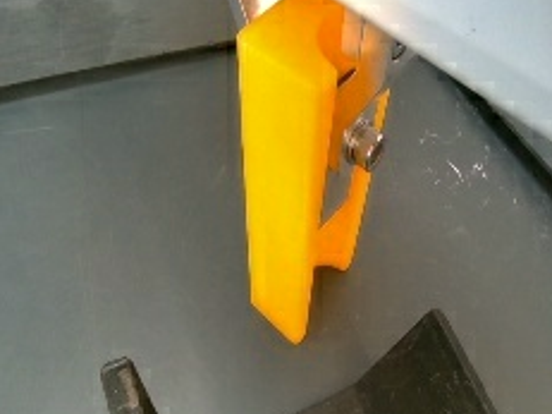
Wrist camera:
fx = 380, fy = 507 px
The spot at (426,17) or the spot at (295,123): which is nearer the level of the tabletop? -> The spot at (295,123).
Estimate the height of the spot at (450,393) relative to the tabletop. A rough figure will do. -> Around 3 centimeters.
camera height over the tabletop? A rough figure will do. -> Around 15 centimeters.
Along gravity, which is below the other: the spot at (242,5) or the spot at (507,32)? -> The spot at (242,5).
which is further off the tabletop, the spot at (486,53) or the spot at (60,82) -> The spot at (486,53).
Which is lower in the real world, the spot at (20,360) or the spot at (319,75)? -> The spot at (20,360).
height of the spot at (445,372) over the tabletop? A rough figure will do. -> Around 3 centimeters.
